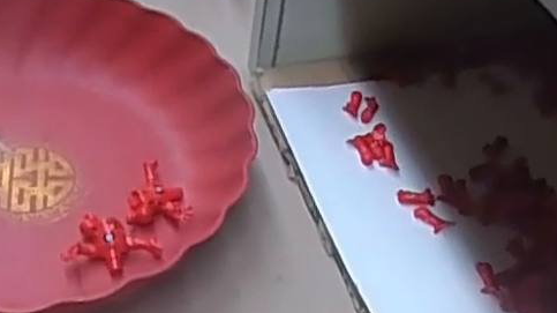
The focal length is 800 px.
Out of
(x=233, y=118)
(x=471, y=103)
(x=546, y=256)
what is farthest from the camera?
(x=471, y=103)

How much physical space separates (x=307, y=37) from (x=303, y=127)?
2.80 inches

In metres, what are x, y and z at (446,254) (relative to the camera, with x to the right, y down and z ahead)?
(0.094, 0.055, 0.445)

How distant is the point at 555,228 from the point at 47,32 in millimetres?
338

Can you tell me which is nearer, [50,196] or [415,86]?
[50,196]

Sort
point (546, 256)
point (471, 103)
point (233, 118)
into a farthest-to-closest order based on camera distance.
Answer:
1. point (471, 103)
2. point (233, 118)
3. point (546, 256)

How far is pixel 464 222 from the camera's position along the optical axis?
46.2cm

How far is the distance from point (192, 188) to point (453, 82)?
0.199 metres

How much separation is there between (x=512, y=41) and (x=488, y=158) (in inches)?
4.33

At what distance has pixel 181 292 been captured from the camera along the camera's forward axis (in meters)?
0.419

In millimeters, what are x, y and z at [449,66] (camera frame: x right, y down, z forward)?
(120, -63, 567)

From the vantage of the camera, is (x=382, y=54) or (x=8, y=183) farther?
(x=382, y=54)

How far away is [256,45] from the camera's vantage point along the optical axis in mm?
541

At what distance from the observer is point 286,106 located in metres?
0.518

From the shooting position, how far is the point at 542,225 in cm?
45.4

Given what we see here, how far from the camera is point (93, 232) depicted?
427 millimetres

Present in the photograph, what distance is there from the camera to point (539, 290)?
0.417m

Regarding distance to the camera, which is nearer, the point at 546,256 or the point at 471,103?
the point at 546,256

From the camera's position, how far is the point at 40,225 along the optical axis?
17.39 inches

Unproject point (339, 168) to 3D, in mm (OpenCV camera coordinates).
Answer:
(37, 7, 488)

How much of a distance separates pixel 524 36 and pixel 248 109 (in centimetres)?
21.6

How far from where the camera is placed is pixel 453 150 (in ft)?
1.614

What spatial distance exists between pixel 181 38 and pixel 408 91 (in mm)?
153
